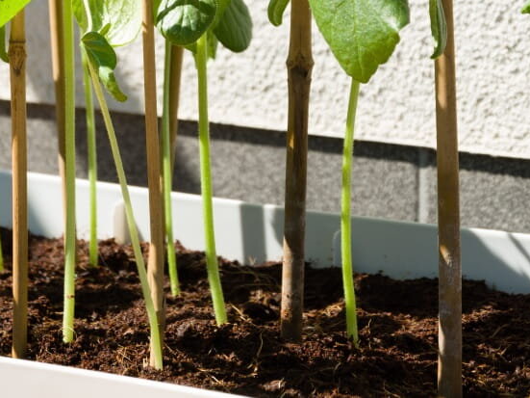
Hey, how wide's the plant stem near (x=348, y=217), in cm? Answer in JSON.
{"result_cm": 0.5}
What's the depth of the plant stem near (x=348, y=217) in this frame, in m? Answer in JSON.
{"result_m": 0.878}
